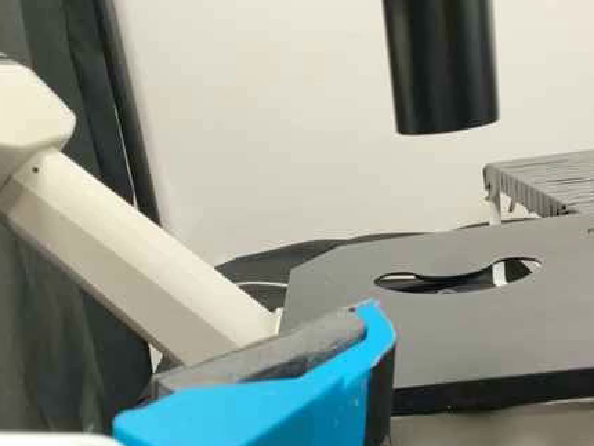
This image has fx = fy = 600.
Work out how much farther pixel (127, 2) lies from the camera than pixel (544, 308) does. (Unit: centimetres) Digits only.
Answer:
92.8
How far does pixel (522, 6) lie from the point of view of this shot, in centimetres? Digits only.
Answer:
108.3
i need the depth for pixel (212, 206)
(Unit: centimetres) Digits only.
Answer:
127.3
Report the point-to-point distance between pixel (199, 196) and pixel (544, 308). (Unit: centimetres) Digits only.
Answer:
105.8
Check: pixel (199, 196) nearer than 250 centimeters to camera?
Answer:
Yes.
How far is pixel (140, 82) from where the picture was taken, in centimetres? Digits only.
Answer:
122.8
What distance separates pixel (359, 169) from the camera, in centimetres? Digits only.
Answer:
120.0
